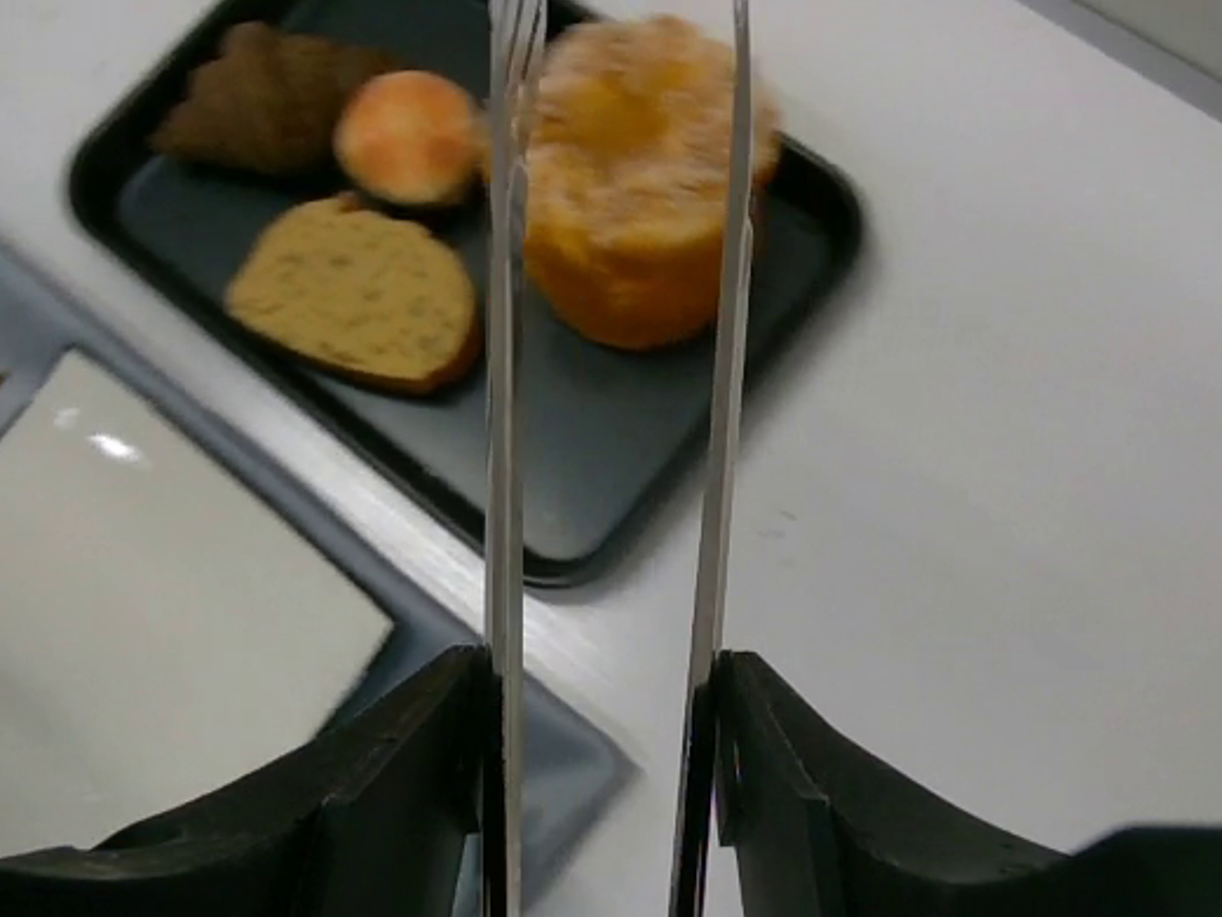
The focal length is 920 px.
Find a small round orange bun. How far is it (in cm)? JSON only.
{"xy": [411, 130], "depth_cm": 41.8}
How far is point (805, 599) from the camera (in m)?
0.400
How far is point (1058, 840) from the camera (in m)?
0.374
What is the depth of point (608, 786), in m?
0.377
